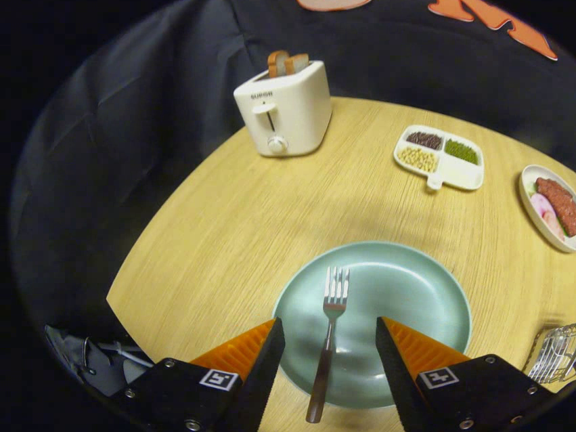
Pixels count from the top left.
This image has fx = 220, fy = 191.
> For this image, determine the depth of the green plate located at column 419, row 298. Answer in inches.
7.6 inches
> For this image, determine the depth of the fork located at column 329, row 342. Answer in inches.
7.2 inches
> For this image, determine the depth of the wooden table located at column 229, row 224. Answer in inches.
13.7 inches
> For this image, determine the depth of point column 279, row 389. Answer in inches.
7.1 inches
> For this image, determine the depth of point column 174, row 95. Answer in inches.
26.3 inches
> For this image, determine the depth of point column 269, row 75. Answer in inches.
13.4 inches
